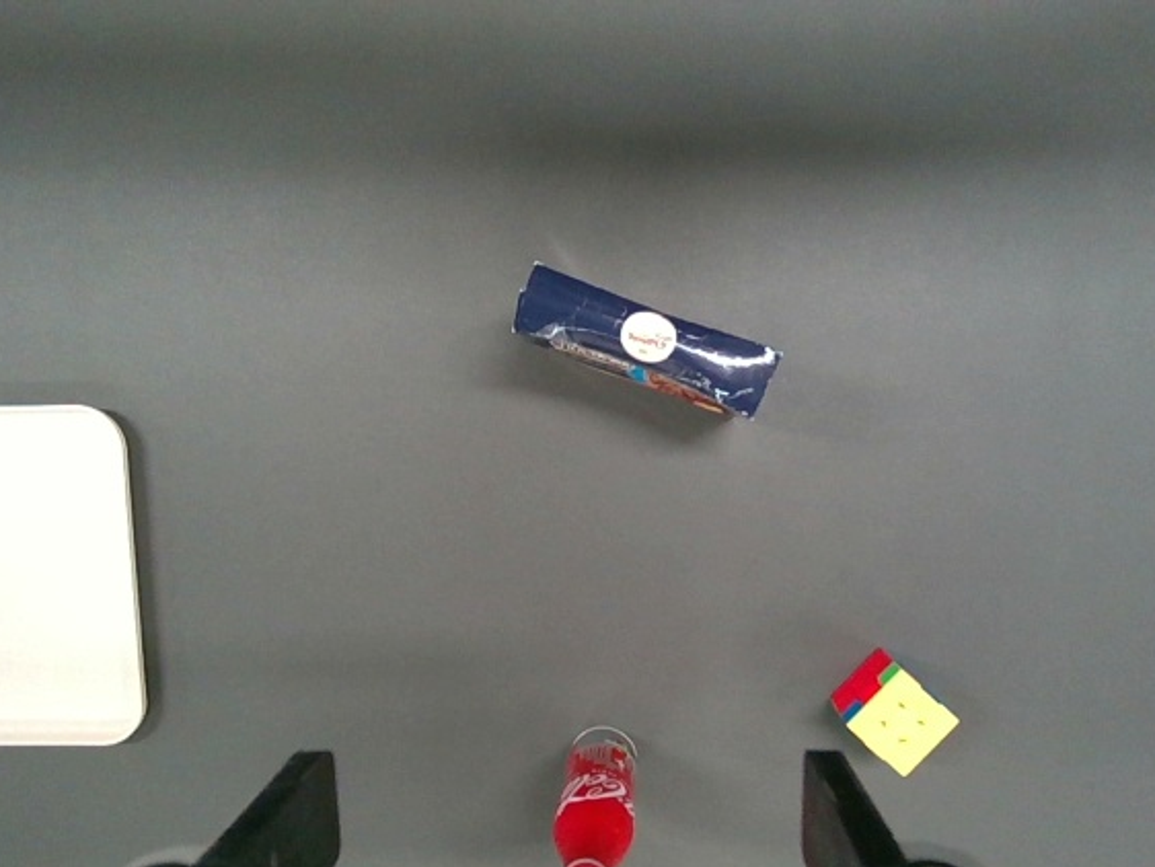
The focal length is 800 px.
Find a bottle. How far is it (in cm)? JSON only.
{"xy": [594, 812], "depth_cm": 49.2}
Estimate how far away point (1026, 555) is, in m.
0.591
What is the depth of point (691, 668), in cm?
60.7
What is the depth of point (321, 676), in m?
0.616
